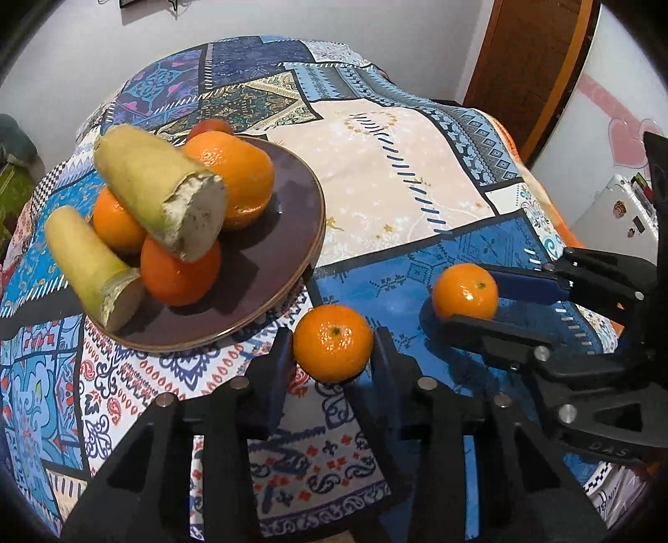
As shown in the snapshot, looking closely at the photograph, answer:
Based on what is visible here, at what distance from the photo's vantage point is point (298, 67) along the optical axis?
0.346 meters

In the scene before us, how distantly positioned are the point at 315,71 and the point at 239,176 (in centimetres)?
38.3

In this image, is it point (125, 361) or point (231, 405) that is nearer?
point (231, 405)

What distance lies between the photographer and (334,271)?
15.4 cm

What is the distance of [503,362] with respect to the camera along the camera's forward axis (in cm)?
8.2

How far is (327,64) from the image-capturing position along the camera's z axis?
0.372m

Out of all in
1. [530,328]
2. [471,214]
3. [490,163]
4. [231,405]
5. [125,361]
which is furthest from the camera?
[490,163]

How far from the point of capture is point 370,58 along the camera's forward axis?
117.4 centimetres

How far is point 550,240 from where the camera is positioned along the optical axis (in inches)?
7.24

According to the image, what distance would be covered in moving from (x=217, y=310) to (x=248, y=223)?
0.176ft

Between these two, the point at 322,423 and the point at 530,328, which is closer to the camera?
the point at 322,423

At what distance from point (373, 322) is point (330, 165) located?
13.4cm

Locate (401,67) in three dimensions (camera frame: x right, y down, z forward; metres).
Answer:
(0.444, -1.364, 1.294)

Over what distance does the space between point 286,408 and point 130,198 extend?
0.380 ft

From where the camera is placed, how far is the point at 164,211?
2.80 inches

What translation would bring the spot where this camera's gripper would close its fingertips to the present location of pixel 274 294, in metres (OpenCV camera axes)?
(-0.030, -0.023, -0.005)

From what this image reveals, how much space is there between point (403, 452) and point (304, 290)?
103 millimetres

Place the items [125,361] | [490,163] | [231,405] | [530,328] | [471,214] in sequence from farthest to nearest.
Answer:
[490,163] > [471,214] > [530,328] > [125,361] > [231,405]

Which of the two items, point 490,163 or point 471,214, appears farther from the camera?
point 490,163

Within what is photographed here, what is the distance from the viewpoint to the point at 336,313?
112 mm

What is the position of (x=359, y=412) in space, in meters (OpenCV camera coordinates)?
(0.012, 0.069, 0.110)

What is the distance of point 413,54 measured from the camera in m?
1.215

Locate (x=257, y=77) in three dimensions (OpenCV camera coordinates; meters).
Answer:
(-0.134, -0.329, 0.333)

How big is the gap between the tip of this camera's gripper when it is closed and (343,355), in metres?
0.031

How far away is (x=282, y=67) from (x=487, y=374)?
0.506 metres

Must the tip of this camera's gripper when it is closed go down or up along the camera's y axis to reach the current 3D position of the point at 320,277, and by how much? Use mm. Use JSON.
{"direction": "up", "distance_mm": 30}

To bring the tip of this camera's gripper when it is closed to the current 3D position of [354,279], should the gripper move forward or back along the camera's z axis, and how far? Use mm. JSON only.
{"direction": "forward", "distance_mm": 22}
